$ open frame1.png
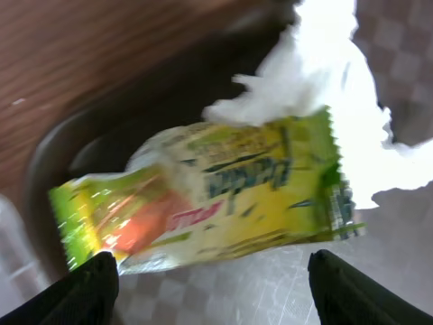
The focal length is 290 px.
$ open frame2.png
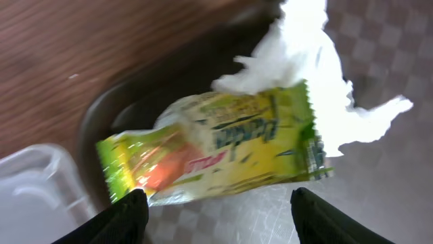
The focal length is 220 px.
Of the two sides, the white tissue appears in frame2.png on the right.
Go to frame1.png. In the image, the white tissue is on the right.
